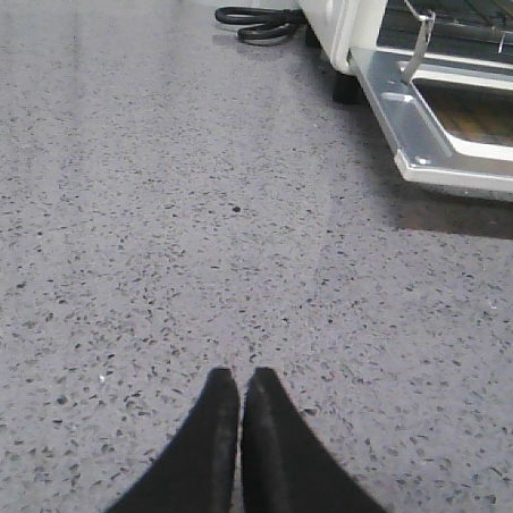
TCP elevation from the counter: 41 mm
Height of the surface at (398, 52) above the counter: 42 mm
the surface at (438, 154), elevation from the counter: 35 mm
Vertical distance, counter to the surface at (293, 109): 0 mm
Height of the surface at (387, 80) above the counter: 39 mm
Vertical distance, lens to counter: 135 mm
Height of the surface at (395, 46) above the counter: 44 mm
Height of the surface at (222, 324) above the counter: 0 mm
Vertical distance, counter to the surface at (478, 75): 39 mm
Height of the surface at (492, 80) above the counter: 38 mm
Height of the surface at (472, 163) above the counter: 34 mm
